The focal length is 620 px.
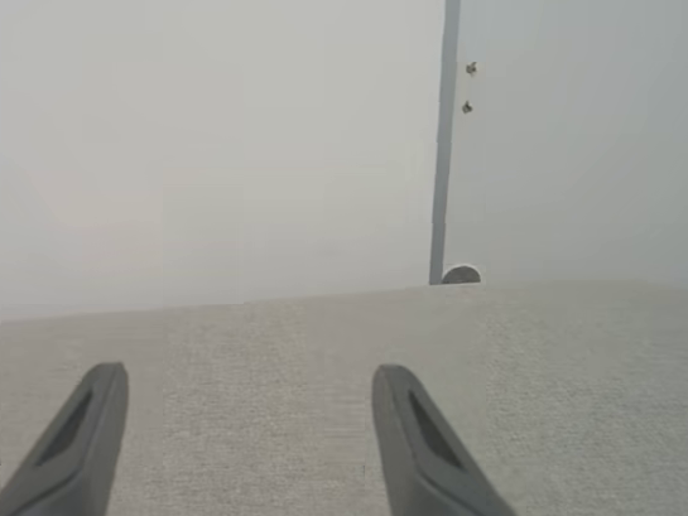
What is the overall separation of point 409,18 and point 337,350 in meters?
0.342

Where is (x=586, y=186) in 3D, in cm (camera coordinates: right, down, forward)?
(26.8, -8.0, 75.7)

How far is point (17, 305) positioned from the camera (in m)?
0.620

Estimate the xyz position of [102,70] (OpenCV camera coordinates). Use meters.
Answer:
(-0.218, -0.172, 0.553)

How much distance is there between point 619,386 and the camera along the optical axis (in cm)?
36.7

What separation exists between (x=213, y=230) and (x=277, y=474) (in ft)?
1.253

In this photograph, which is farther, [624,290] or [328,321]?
[624,290]

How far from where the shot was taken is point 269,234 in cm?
64.4

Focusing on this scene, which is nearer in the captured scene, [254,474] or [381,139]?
[254,474]

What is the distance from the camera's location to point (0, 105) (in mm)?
546

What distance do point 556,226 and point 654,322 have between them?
1.111 feet

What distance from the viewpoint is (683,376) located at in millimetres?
381

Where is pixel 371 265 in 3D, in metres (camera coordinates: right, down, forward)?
(0.029, 0.009, 0.678)

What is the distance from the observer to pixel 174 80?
56.9 centimetres

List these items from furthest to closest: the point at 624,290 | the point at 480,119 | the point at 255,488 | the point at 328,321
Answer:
the point at 480,119, the point at 624,290, the point at 328,321, the point at 255,488

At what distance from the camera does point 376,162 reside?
63.5 centimetres

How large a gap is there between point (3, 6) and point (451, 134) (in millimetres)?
462

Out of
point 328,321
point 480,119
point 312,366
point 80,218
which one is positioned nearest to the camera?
point 312,366

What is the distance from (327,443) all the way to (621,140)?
574mm

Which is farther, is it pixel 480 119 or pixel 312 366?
pixel 480 119

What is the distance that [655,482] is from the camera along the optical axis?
0.298m

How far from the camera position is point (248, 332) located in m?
0.409

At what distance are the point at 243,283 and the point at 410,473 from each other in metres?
0.584
